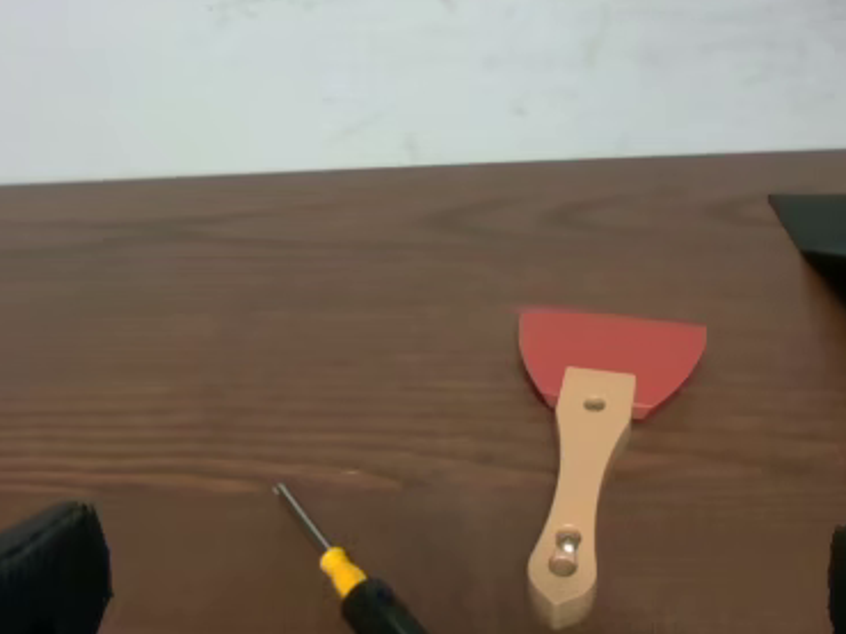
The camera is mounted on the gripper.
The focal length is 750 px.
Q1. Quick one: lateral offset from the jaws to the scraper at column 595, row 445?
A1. right: 5.2 cm

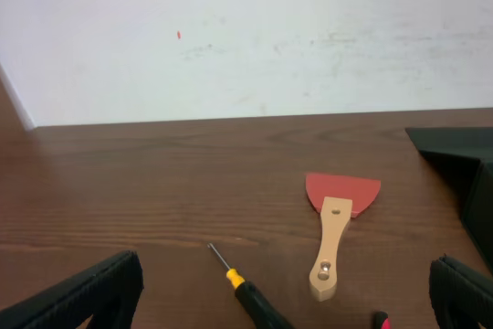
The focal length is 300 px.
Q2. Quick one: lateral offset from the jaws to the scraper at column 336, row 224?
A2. right: 5.3 cm

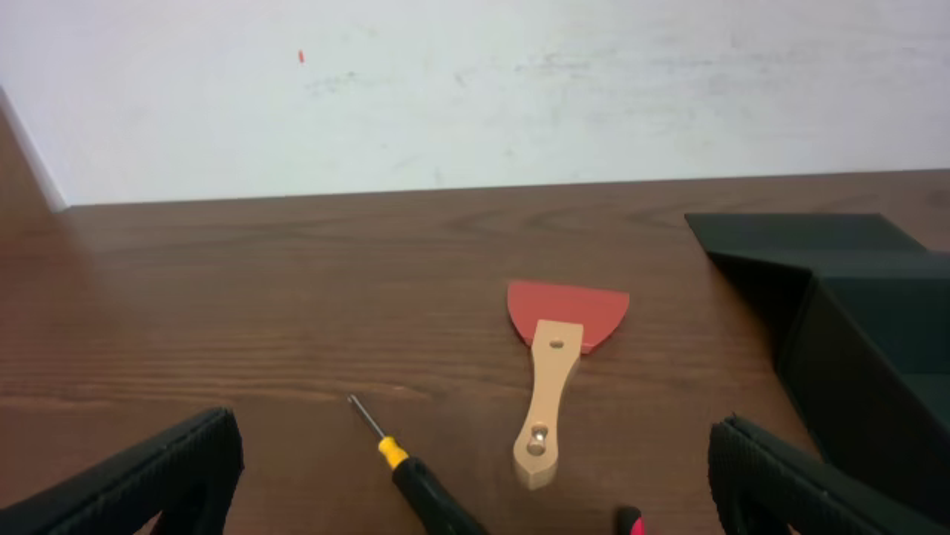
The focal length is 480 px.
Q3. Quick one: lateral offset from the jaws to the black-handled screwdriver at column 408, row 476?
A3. left: 3.7 cm

